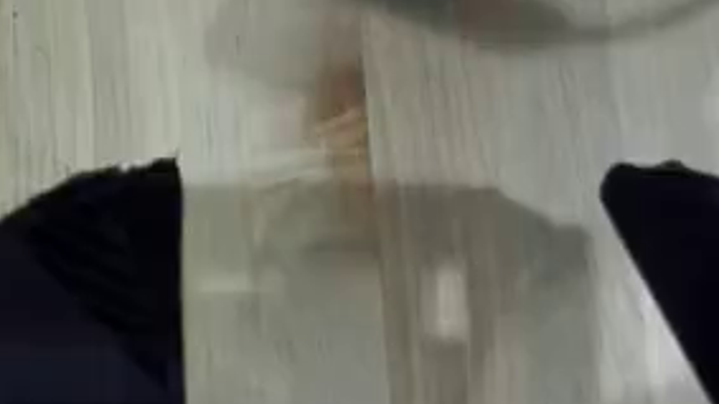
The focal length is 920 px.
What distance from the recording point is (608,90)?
14.38 inches

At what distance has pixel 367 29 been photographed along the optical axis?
0.36 m

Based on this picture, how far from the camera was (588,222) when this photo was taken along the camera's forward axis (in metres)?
0.36

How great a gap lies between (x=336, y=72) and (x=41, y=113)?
0.382ft

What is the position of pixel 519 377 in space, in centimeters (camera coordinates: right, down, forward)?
(5.6, 6.2, 35.8)

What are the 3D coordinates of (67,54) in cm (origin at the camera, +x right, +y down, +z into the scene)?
(-11.4, -5.8, 34.9)

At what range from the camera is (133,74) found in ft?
1.15

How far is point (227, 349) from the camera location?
34.9 cm

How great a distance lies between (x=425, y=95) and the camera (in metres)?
0.36

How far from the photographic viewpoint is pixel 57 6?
34.9cm

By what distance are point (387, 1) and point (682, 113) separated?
11.5 cm

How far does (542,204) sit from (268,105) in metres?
0.11

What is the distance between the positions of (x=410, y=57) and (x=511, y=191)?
62 mm

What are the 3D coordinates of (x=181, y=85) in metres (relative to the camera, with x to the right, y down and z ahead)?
(-0.069, -0.045, 0.352)

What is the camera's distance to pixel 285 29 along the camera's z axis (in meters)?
0.36

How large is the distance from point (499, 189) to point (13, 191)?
185mm

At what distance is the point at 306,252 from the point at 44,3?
142 mm

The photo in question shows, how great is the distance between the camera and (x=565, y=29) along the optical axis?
36.5cm
